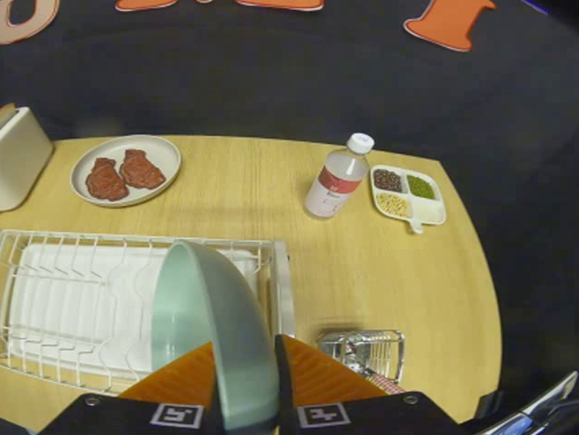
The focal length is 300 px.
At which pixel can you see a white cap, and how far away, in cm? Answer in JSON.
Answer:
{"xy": [361, 143], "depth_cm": 35.4}

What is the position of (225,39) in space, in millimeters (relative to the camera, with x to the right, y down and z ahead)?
(-90, -337, 403)

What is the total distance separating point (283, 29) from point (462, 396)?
757mm

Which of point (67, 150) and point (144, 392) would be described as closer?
point (144, 392)

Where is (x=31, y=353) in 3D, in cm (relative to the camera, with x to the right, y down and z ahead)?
(-35.3, 21.5, 25.7)

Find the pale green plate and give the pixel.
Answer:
[211,319]

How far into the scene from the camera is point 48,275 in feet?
1.061

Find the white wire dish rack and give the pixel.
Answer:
[64,310]

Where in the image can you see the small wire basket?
(364,353)

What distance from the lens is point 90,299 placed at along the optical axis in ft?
1.078

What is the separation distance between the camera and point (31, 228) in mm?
357

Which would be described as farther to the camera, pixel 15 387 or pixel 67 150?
pixel 67 150

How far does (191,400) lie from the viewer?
3.10 inches

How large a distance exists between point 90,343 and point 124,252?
0.522ft

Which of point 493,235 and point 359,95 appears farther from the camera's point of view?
point 493,235

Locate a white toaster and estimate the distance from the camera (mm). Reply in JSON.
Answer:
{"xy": [0, 158], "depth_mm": 291}

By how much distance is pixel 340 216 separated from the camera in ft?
1.689

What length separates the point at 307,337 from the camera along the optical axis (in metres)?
0.385

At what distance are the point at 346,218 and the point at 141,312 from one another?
14.53 inches

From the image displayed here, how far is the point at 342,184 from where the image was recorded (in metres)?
0.397

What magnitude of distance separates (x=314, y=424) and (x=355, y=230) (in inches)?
18.01

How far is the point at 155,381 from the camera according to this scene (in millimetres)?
88

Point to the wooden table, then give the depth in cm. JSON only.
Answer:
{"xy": [366, 273], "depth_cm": 46.7}
